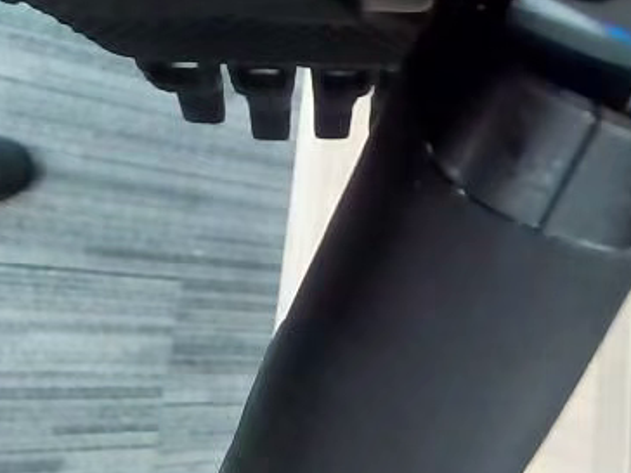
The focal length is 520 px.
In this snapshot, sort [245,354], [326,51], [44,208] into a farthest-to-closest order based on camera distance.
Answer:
[245,354] → [44,208] → [326,51]

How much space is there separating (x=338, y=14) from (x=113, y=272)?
22.34 inches

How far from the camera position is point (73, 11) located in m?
0.060

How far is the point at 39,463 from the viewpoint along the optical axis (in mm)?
552

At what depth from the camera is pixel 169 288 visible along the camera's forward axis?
59.9cm

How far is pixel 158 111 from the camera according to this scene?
0.594 m

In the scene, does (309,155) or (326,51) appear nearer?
(326,51)

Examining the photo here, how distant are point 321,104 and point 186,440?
571 mm

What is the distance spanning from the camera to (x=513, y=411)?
5.7cm

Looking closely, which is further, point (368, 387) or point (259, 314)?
point (259, 314)

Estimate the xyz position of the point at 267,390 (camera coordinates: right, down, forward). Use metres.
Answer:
(-0.006, 0.019, 0.066)

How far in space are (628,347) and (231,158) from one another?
485 millimetres

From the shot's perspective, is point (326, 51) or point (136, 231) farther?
point (136, 231)

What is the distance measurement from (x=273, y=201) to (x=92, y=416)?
11.91 inches

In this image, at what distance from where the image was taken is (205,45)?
75 mm

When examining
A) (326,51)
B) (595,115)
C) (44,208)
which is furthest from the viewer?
(44,208)

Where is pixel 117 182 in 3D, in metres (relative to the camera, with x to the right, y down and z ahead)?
(-0.217, -0.059, 0.578)

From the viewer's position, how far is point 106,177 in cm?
57.4

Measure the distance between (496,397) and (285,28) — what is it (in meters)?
0.051

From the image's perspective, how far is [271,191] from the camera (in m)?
0.647

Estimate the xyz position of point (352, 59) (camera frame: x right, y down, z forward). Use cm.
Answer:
(0.6, -2.8, 8.0)

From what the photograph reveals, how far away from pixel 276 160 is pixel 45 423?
37.3 cm

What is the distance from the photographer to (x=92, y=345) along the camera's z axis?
0.570 m
